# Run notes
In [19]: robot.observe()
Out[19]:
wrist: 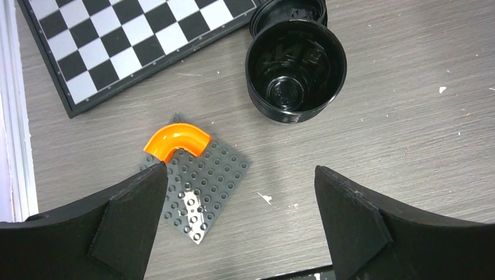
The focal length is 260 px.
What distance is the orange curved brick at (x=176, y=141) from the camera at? 33.6 cm.
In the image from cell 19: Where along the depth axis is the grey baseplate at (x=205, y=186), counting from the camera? 34.7 cm.
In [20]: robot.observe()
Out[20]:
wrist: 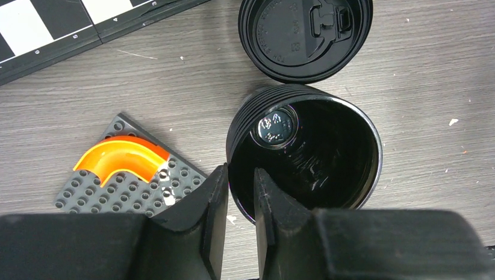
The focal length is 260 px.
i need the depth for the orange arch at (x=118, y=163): 24.8 cm.
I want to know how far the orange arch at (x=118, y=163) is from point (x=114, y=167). 0.6 cm.
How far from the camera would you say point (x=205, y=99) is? 26.3 cm.
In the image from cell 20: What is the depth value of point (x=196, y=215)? 7.8 cm.
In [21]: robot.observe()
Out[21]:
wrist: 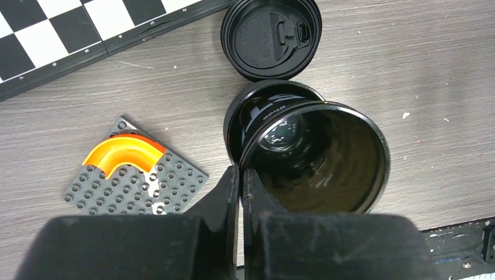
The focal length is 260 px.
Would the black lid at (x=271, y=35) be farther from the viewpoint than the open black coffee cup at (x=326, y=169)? Yes.
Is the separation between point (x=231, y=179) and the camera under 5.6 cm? No.
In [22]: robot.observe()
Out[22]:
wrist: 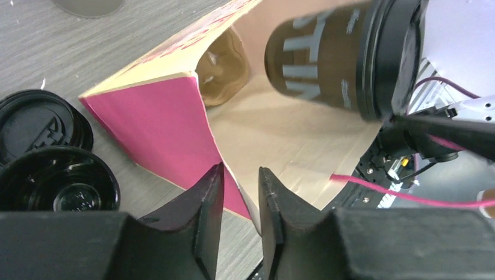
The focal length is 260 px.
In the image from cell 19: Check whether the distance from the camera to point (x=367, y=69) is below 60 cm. Yes.
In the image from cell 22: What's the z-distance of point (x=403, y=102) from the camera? 17.5 cm.
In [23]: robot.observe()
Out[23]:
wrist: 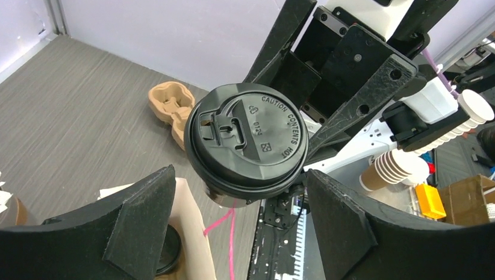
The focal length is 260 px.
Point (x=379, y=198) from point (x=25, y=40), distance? 112.1 cm.
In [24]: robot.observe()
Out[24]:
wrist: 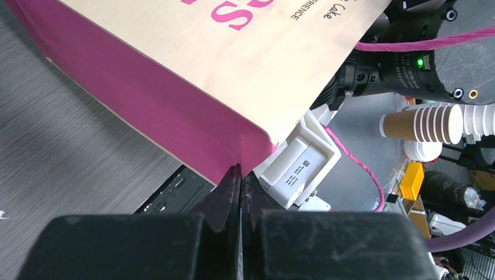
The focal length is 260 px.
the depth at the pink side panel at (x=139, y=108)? 17.7 cm.
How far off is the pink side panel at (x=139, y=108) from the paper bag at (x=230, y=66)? 8.8 cm.
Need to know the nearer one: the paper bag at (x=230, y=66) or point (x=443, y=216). The paper bag at (x=230, y=66).
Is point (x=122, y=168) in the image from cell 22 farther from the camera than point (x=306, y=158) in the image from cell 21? Yes.
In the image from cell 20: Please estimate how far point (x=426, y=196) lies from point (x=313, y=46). 26.6 cm.
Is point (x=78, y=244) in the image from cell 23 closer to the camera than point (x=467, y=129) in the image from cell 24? Yes.
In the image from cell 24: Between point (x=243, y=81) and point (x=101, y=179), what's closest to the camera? Point (x=243, y=81).
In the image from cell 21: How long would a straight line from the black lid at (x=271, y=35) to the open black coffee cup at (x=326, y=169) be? 14.1 cm.
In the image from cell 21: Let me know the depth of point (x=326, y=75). 32.5 cm.
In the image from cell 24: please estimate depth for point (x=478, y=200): 267.0 cm.
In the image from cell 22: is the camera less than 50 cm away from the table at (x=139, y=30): Yes.
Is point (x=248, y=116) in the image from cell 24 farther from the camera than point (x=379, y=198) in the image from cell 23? No.
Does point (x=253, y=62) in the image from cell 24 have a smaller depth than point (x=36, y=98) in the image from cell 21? Yes.
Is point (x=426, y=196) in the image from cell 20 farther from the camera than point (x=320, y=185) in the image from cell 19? Yes.
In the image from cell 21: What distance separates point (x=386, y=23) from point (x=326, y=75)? 9.7 cm.
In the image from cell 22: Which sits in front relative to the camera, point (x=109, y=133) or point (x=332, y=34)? Point (x=332, y=34).
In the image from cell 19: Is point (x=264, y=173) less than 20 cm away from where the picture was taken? No.
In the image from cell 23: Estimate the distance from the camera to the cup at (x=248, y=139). 17.2 cm.
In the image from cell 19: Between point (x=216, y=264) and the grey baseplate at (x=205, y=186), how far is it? 10.3 cm.
